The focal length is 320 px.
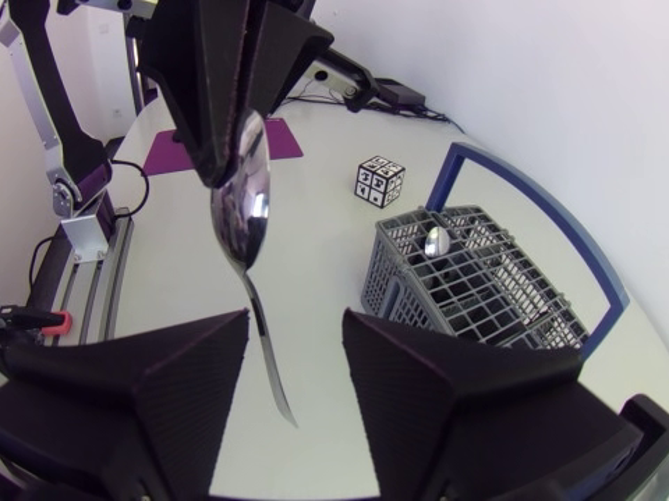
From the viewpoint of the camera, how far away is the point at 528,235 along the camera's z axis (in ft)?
1.729

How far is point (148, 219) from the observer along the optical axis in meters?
0.458

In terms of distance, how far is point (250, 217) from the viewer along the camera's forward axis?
0.273ft

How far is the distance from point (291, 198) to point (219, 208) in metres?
0.452

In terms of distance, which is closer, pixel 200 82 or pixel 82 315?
pixel 200 82

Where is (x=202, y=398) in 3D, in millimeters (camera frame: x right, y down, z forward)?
(-34, 40, 72)

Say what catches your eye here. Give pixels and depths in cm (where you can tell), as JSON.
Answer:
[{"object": "pale counter", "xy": [312, 209], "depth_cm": 51.5}, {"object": "spoon", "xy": [244, 209], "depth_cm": 8.3}, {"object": "grey wire basket", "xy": [466, 280]}, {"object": "small white cube", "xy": [381, 178], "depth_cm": 50.5}]

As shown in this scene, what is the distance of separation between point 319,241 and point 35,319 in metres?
0.393

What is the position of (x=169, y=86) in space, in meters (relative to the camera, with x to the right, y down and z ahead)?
(-0.056, -0.057, 0.089)

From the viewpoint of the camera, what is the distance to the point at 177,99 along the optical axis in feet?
0.287

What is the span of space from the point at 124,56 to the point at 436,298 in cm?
286.7

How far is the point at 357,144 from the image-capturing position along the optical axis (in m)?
0.722

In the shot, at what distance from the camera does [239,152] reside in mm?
77

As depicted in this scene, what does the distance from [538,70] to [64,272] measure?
1.020 metres

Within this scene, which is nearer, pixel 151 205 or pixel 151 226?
pixel 151 226

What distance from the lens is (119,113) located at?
83.51 inches

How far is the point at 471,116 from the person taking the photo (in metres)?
0.843

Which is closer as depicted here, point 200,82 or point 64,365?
point 64,365
